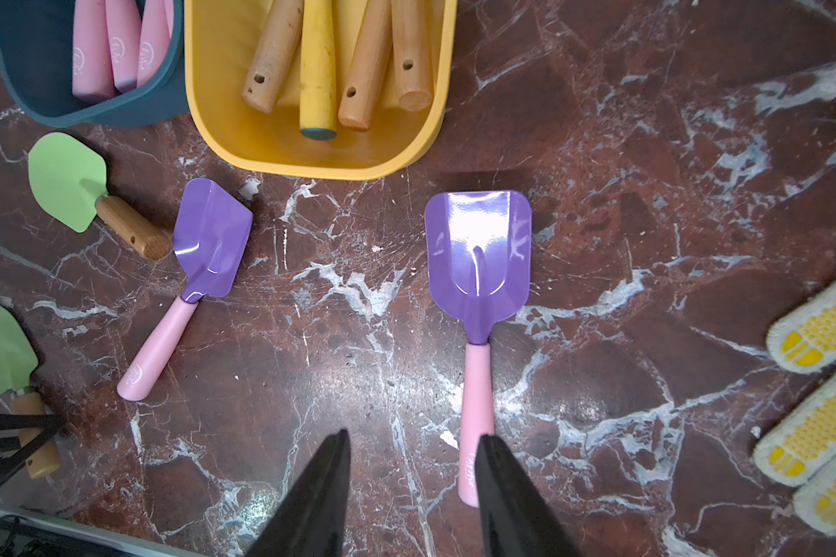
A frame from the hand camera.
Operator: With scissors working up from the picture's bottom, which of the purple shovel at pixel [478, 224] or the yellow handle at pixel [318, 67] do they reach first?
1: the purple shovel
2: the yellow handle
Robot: 1
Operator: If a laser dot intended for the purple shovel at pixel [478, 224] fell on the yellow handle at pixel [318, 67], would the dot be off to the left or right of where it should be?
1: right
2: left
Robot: 2
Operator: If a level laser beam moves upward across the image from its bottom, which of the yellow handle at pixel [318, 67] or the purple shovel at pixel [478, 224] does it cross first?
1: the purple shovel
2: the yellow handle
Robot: 1
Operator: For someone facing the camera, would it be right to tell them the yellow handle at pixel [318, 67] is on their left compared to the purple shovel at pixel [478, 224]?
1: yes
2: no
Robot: 2
